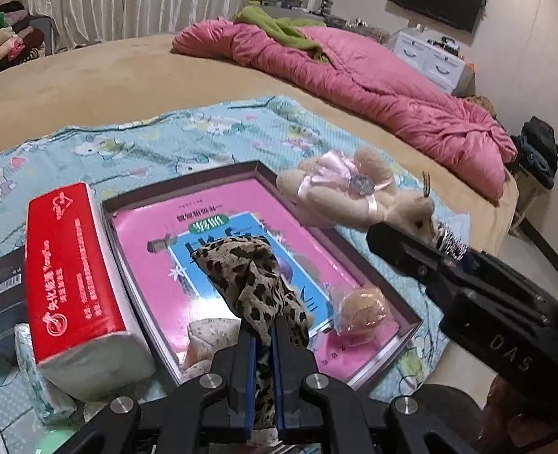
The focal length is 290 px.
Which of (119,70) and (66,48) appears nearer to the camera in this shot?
(119,70)

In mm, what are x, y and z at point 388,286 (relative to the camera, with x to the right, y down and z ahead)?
(118, 62, 288)

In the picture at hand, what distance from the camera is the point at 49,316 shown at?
0.439 ft

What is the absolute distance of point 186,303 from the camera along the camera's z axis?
0.252 meters

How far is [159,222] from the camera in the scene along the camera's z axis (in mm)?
313

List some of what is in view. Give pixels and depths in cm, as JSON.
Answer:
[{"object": "pale scrunchie", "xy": [205, 331], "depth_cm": 18.8}, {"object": "shallow pink tray", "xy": [406, 321], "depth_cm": 27.5}, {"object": "wrapped round bun", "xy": [362, 307], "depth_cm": 24.4}, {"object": "red tissue pack", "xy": [72, 270], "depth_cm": 16.3}, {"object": "blue sheet", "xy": [194, 134], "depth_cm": 49.4}]

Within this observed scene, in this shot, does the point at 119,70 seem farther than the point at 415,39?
No

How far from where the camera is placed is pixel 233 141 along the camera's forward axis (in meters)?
0.498

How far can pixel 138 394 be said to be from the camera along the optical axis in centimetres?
18.6

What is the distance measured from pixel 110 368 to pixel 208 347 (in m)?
0.074

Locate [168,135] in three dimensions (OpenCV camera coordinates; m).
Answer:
(-0.200, -0.170, 0.481)

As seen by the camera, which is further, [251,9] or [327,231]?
[251,9]

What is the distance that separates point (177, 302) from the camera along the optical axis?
0.819ft

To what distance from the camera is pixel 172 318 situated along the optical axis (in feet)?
0.779

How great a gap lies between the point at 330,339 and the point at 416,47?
7.066 feet

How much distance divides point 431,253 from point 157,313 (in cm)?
22.6

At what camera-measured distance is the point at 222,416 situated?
0.064m

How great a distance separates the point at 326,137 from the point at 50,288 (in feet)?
1.746
